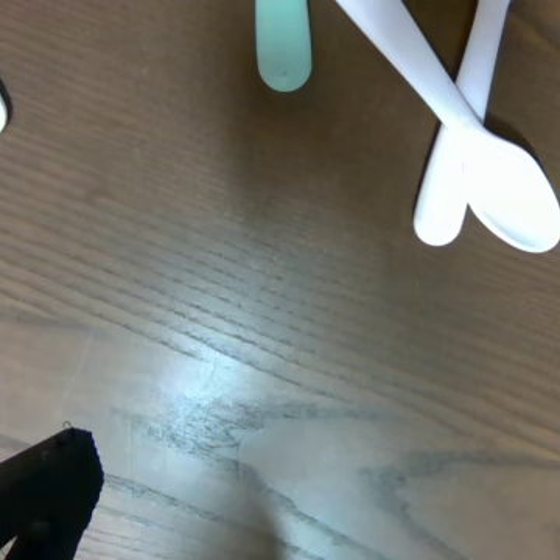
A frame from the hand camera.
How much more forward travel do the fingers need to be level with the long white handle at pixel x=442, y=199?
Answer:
144 mm.
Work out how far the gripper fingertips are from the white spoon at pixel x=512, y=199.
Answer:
161 mm.
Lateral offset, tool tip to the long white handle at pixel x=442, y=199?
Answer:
Right 51 mm.
